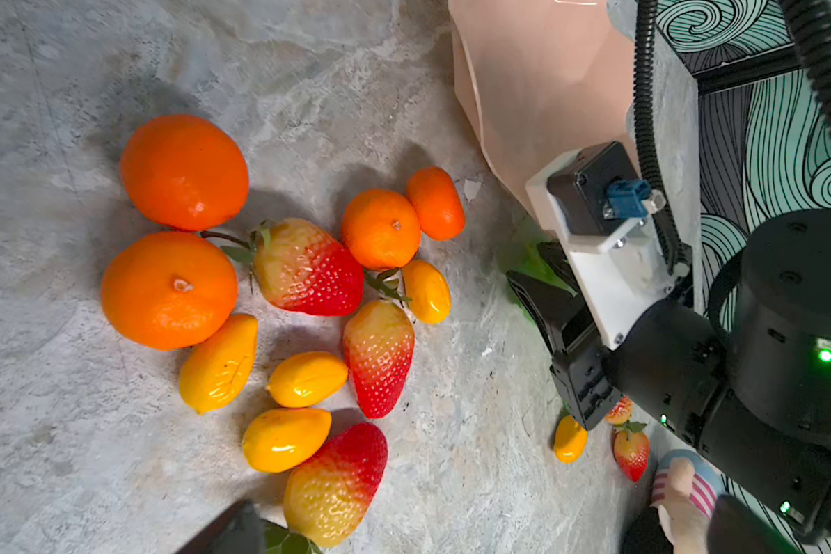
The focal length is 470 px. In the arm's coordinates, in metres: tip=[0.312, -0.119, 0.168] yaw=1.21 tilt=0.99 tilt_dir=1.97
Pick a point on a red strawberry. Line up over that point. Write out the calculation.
Red strawberry: pixel (378, 333)
Spot straight below the gripper: (197, 420)
Gap right in the picture ≈ 0.072 m
Gap up in the picture ≈ 0.034 m
Picture right, in the arm's axes = (cos(yaw), sin(yaw)) = (cos(1.21), sin(1.21)) = (0.353, 0.936)
Picture up, in the arm's axes = (-sin(yaw), cos(yaw)) = (-0.936, 0.353)
Move = gap right × picture right + gap up × picture up = 0.072 × (0.353, 0.936) + 0.034 × (-0.936, 0.353) = (-0.006, 0.079) m
Target = tip + move = (0.312, -0.119) + (-0.006, 0.079) = (0.306, -0.040) m
Distance to move = √((-0.006)² + 0.079²) = 0.079 m
Lined up before the move (within 0.02 m)? 0.079 ≥ 0.02, so no
